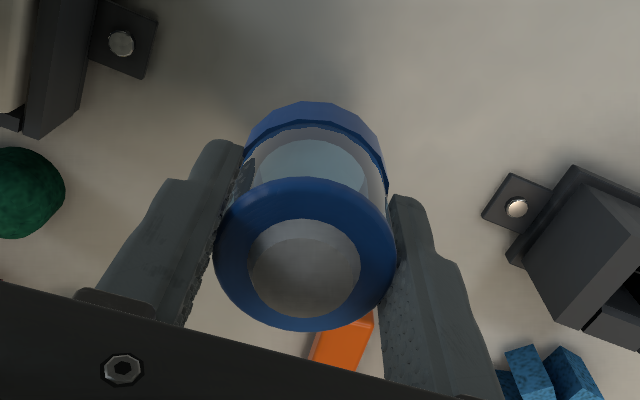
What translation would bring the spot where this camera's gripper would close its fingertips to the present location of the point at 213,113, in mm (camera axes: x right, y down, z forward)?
(-41, -35, 54)

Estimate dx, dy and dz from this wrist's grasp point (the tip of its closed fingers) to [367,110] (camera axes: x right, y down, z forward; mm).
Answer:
(22, -36, 52)

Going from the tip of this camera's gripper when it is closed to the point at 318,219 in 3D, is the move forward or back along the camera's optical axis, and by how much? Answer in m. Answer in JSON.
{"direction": "back", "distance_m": 0.037}

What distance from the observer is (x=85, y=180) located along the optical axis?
224 mm

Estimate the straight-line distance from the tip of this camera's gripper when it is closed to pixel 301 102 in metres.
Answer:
0.030

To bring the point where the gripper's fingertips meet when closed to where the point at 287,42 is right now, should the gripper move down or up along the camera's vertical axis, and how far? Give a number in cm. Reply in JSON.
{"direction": "up", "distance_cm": 6.0}

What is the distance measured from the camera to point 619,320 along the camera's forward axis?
7.58 inches

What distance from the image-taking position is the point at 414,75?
0.197 m

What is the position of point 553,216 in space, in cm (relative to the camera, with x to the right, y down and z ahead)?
(10.1, 0.7, 21.7)

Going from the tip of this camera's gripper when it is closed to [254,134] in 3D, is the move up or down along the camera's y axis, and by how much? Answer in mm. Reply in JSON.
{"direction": "up", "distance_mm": 19}

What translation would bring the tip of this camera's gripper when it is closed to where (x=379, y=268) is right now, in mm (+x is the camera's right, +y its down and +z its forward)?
(17, 18, -30)

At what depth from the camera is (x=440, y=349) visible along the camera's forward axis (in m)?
0.097

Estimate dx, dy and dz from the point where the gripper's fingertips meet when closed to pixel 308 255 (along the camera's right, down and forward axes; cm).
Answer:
(0.0, 1.3, -4.0)

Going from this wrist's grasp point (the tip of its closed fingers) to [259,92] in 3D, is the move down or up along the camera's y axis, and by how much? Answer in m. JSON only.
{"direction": "up", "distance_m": 0.042}

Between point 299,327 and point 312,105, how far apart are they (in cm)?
6.7

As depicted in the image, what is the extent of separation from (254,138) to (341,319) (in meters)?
0.059

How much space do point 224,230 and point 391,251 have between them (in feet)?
0.132

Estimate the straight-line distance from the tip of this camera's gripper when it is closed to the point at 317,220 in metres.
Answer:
0.037

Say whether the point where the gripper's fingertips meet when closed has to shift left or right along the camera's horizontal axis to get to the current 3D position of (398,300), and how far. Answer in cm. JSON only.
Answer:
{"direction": "right", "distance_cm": 2.1}

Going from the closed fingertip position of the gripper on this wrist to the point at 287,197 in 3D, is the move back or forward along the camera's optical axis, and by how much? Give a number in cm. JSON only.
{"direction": "back", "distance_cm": 3.9}
